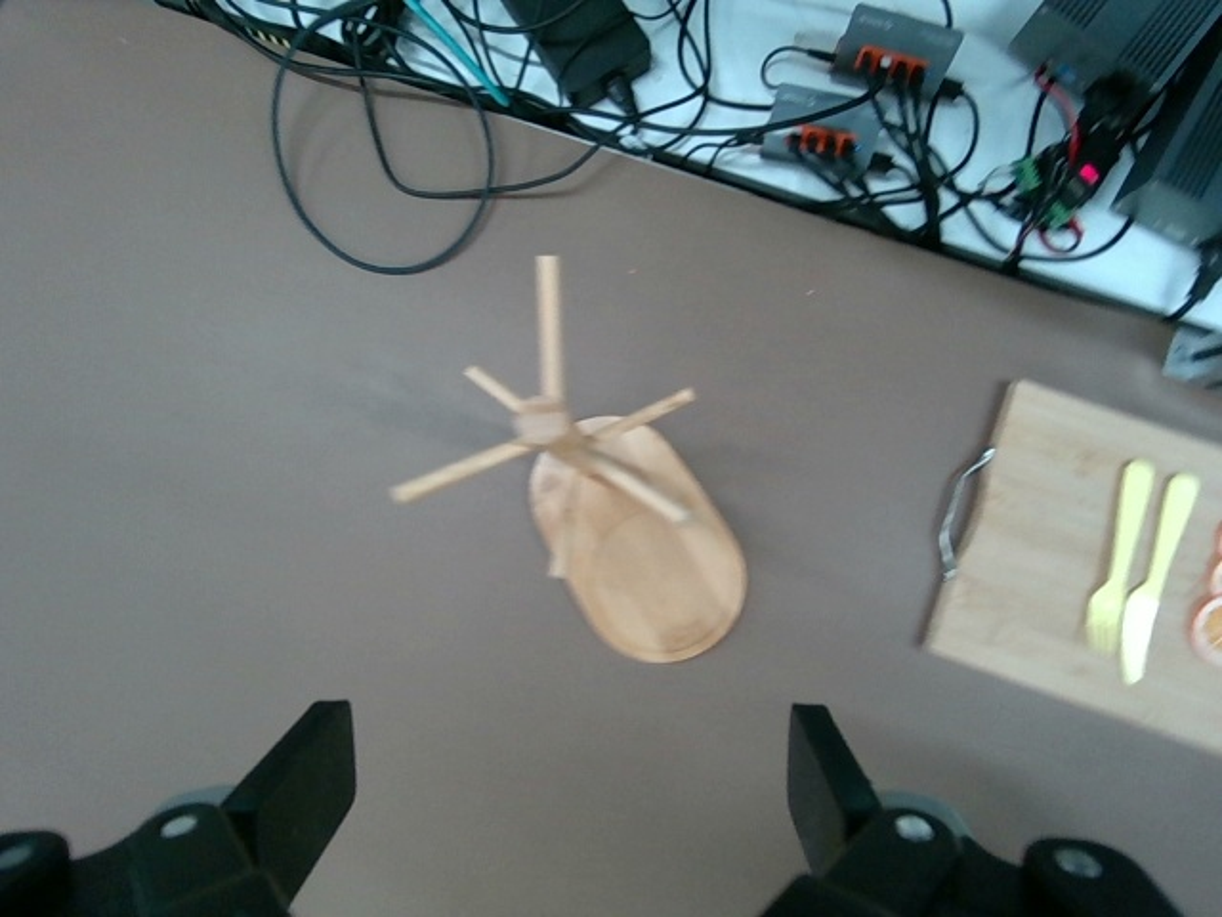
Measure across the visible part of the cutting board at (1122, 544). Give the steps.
Actual span ~ 23.8 cm
Edges: (1070, 701), (1162, 428)
Apparent span = sqrt((1162 - 1070)**2 + (701 - 428)**2) = 288 px
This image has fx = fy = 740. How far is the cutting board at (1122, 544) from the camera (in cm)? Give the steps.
Distance from the camera = focal length * actual span / apparent span = 740 * 23.8 / 288 = 61.2 cm
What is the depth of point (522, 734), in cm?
62.3
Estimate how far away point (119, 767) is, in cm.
63.2
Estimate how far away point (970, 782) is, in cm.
60.8
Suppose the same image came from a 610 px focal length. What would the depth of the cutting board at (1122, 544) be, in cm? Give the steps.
Distance from the camera = focal length * actual span / apparent span = 610 * 23.8 / 288 = 50.4 cm
